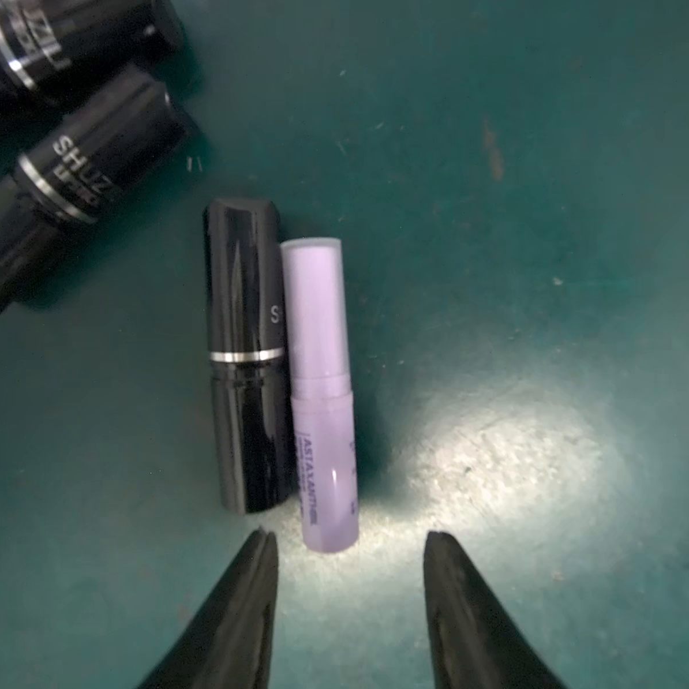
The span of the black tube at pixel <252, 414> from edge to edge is 0.02 metres.
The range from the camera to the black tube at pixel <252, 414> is 0.10 metres.
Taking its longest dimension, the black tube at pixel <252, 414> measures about 0.08 metres.
